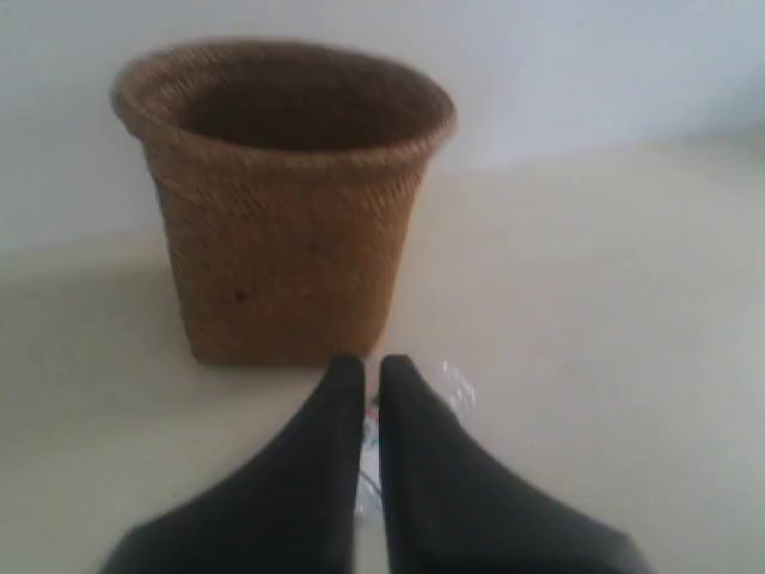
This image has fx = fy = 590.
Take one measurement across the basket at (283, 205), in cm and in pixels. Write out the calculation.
Real size ≈ 28.4 cm
Opposite edges: (283, 41), (283, 367)
Size in pixels = 367 − 41 = 326 px
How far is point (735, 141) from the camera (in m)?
0.920
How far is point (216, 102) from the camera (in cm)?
50.8
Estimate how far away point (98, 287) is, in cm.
57.8
